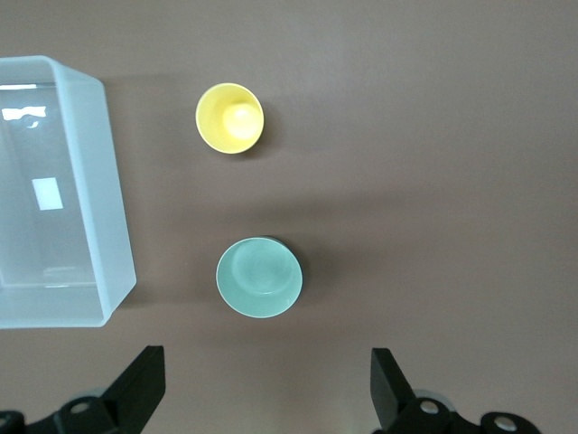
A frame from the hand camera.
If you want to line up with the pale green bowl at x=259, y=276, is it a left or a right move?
left

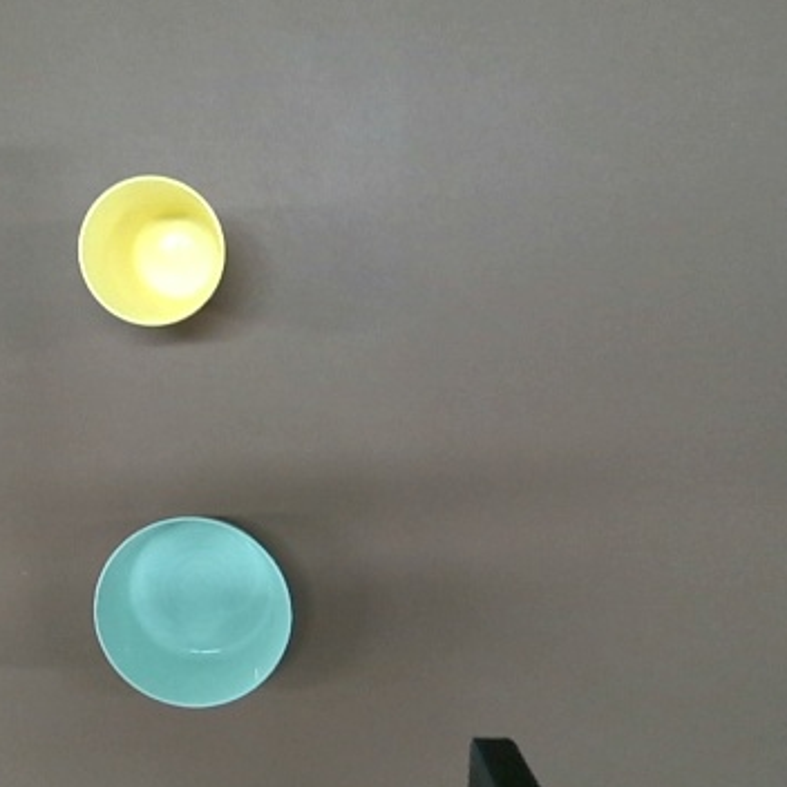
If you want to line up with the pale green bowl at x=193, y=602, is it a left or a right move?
left

